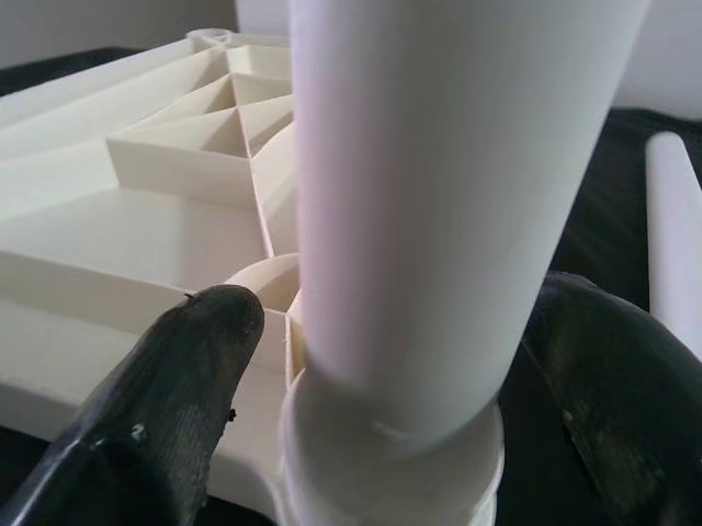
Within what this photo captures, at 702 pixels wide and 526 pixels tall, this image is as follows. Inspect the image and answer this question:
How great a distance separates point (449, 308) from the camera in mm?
60

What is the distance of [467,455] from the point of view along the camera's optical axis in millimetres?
79

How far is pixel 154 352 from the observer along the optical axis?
67mm

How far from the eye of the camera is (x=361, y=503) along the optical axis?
7.4cm

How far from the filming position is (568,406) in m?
0.07

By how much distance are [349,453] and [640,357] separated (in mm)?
50

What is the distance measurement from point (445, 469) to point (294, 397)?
3.2cm

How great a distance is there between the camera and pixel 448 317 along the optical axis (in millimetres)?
61

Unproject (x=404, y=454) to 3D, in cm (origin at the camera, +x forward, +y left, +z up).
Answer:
(7.7, -1.0, -3.5)

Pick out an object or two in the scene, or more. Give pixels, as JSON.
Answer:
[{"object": "leg", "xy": [439, 197]}]

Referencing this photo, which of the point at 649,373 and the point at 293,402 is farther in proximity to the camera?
the point at 293,402

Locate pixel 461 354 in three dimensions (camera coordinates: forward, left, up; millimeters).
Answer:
(66, -17, -15)

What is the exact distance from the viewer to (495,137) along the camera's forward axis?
0.159 ft

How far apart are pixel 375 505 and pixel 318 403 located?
0.02 m

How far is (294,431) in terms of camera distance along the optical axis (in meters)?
0.09

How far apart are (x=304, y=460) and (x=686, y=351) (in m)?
0.07
